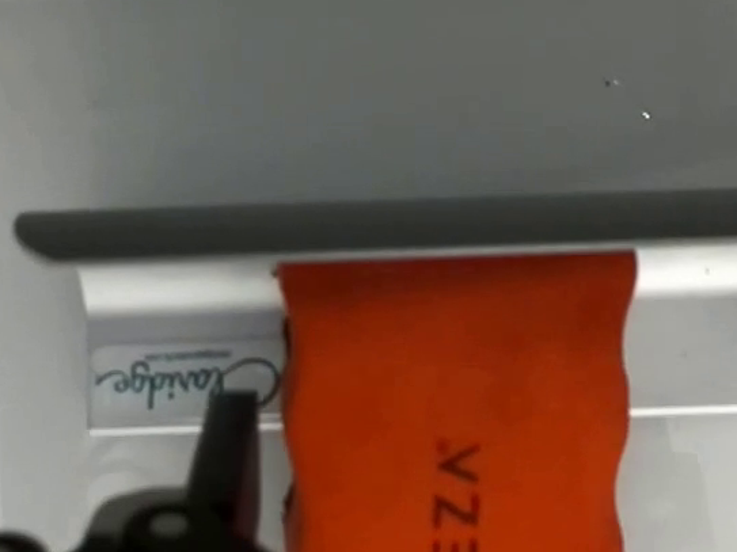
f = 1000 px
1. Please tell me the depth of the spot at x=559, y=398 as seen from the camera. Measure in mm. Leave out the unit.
158
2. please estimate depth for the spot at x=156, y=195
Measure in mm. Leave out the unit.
206
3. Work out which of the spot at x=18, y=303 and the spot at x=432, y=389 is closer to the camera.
spot at x=432, y=389
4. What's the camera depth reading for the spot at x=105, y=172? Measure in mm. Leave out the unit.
205
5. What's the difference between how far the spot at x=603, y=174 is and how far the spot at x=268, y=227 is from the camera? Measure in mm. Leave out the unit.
67
